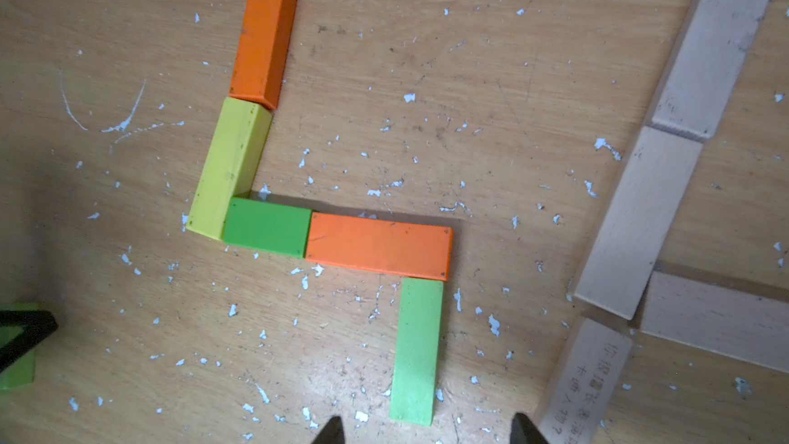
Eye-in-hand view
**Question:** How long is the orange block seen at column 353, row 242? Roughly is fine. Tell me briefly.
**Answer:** Looks like 88 millimetres.

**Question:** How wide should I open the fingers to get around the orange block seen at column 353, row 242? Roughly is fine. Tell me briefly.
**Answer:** Somewhere near 28 millimetres.

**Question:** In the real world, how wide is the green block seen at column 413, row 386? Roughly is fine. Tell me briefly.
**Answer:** Just about 24 millimetres.

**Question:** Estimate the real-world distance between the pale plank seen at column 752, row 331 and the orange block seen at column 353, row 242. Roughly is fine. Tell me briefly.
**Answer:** My estimate is 203 millimetres.

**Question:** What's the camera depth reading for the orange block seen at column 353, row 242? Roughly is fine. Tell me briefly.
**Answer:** Its depth is about 184 millimetres.

